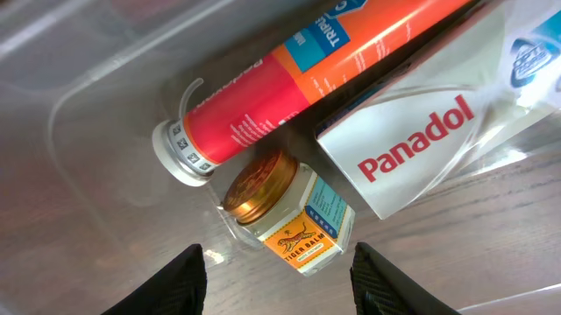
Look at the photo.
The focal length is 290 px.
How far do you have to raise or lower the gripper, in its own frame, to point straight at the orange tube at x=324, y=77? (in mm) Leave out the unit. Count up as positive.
52

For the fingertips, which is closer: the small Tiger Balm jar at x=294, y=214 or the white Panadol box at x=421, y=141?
small Tiger Balm jar

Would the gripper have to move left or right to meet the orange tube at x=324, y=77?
right

